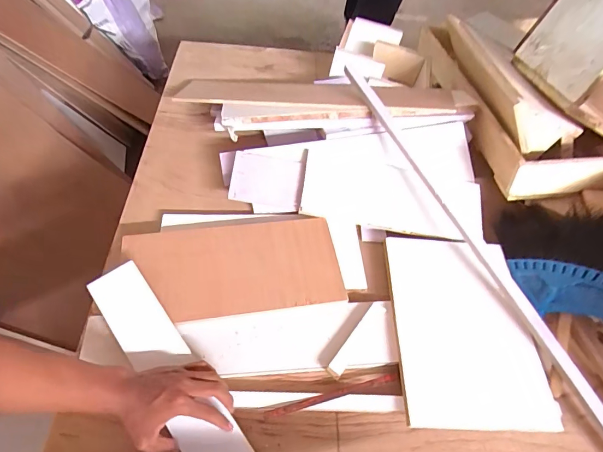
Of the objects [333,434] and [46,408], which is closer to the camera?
[46,408]

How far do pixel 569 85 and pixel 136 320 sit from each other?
89.2 centimetres

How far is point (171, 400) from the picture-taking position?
0.521 metres

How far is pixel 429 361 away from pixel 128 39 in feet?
5.999

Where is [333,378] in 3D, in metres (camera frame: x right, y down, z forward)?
(0.053, 0.251, 0.640)

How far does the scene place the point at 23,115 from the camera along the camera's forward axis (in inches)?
49.61

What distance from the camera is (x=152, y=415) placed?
0.512m

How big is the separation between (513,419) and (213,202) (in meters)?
0.665

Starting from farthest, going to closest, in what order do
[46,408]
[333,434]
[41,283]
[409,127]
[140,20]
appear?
[140,20]
[41,283]
[409,127]
[333,434]
[46,408]

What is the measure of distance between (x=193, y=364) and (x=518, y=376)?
1.760 ft

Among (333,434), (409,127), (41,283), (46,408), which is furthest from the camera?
(41,283)

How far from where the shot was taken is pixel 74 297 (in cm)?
128.1

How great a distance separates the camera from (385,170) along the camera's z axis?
0.839 m

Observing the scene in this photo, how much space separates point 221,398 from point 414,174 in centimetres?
58.6

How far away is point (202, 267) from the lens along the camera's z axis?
2.338 feet

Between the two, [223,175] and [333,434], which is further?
[223,175]

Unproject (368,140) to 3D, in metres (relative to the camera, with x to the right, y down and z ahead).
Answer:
(0.150, -0.190, 0.861)

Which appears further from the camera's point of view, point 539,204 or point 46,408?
point 539,204

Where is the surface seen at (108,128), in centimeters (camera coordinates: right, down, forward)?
(-84.0, -42.4, 168.9)

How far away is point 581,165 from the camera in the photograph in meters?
0.749

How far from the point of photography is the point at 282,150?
835 mm

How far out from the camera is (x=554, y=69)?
796 mm

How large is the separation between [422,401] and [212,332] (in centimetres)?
36.1
